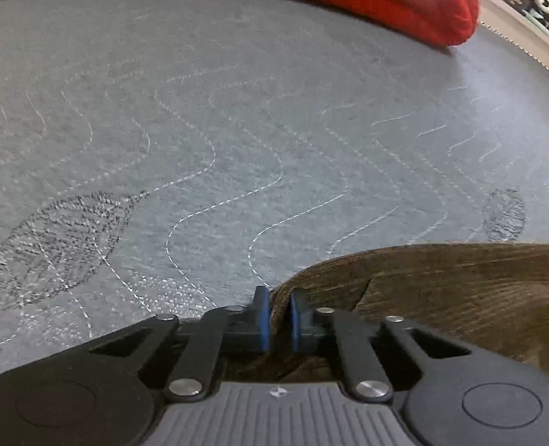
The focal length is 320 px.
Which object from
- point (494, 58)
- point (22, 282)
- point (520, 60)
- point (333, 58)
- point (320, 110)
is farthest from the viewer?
point (520, 60)

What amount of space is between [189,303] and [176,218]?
0.065 m

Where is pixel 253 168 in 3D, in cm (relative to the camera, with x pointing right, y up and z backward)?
(-1.8, 4.7, -26.9)

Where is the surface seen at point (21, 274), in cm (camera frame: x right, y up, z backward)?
(-18.9, -3.8, -18.0)

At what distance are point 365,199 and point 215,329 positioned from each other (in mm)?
219

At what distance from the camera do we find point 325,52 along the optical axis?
0.406m

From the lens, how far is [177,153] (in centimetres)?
26.2

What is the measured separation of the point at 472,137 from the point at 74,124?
0.493 meters

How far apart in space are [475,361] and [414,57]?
564 mm

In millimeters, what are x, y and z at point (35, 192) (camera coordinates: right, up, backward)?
(-203, 25, -215)

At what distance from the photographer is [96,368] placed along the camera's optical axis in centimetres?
6.3

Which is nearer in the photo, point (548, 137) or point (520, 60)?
point (548, 137)

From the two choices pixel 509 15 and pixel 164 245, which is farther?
pixel 509 15

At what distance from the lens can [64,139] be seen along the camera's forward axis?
0.246 meters

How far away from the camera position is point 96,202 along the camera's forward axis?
223mm

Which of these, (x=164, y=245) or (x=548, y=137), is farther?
(x=548, y=137)

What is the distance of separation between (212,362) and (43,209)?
0.736ft

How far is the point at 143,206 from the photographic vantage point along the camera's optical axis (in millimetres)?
230

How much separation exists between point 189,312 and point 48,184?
0.541 feet

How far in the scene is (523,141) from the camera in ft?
1.411

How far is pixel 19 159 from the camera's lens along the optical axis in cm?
22.5

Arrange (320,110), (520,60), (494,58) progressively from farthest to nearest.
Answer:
(520,60) → (494,58) → (320,110)

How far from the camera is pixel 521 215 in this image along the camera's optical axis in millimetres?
321
